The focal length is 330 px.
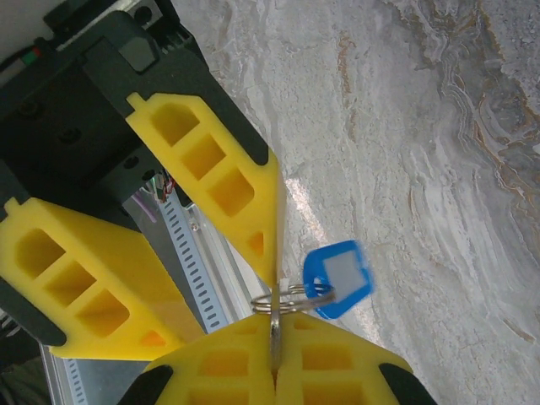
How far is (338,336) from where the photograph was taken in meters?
0.074

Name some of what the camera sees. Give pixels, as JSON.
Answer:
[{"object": "keys", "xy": [337, 278]}]

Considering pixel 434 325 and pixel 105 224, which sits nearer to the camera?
pixel 105 224

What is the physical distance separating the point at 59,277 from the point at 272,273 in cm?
5.7

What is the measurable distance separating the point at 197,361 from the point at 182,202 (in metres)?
0.423

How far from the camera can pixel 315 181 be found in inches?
14.63

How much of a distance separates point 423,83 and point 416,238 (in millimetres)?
150

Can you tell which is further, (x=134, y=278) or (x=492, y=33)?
(x=492, y=33)

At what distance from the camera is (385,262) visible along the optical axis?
328 millimetres

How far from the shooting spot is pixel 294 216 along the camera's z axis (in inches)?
15.09

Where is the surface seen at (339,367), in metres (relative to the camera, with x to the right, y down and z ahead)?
(0.015, 0.036, 0.071)

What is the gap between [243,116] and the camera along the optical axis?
0.091 m

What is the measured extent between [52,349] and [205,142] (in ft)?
0.223

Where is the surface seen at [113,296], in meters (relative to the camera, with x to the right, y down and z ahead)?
(-0.044, 0.026, 0.092)

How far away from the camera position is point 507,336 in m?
0.274

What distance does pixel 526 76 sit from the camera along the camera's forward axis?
0.274 m

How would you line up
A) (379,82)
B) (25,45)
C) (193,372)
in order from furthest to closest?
(379,82) → (25,45) → (193,372)

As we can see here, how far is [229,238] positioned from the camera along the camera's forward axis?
0.090 m
